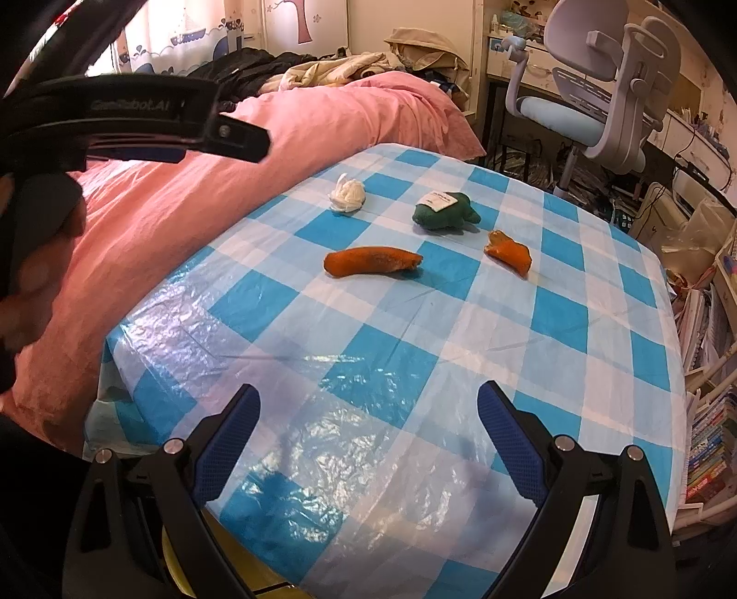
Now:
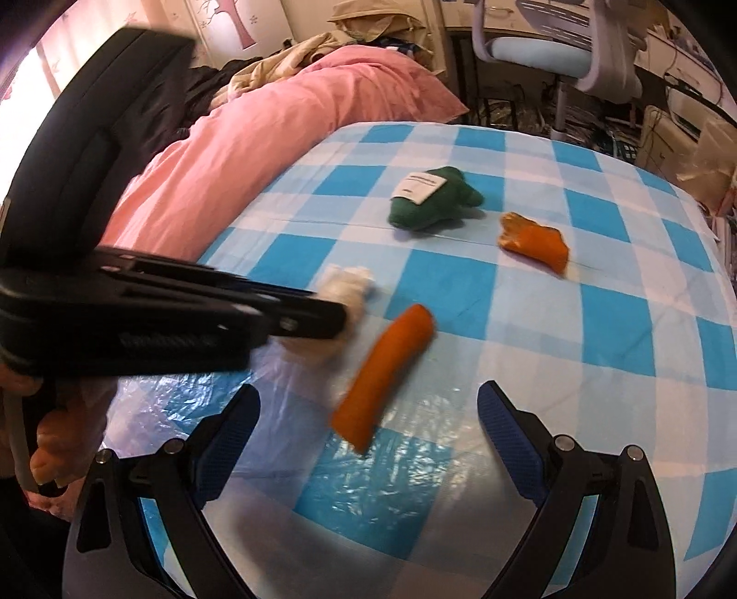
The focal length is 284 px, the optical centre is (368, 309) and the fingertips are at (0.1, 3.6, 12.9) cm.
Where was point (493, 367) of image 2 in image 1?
[468, 317]
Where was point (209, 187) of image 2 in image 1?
[271, 159]
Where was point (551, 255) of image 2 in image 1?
[518, 261]
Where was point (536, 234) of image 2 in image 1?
[510, 246]
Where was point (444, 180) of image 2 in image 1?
[456, 200]
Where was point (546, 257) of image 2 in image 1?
[515, 262]
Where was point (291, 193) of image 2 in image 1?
[337, 183]
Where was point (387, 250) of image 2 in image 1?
[407, 237]
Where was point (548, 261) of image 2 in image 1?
[516, 266]
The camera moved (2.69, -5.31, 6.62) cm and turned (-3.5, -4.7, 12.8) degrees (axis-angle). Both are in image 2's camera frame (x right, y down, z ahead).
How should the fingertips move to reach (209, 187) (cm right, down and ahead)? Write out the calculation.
Same point in image 1: (271, 159)
Lens distortion: too large to triangulate
Estimated depth ≈ 24.5 cm
Right of the camera ≈ -16.7 cm
Down from the camera ≈ -12.9 cm
From the fingertips = (right, down, depth) − fingertips = (-16.7, -12.9, 24.5) − (0.1, 3.6, 12.9) = (-16.8, -16.5, 11.6) cm
If I closed now, would that point be between the fingertips? no
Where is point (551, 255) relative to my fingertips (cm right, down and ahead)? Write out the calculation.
Same point in image 1: (518, 261)
Lens distortion: too large to triangulate
Estimated depth ≈ 14.0 cm
Right of the camera ≈ 10.8 cm
Down from the camera ≈ -3.2 cm
From the fingertips = (right, down, depth) − fingertips = (10.8, -3.2, 14.0) − (0.1, 3.6, 12.9) = (10.7, -6.8, 1.1) cm
If I closed now, would that point be between the fingertips? no
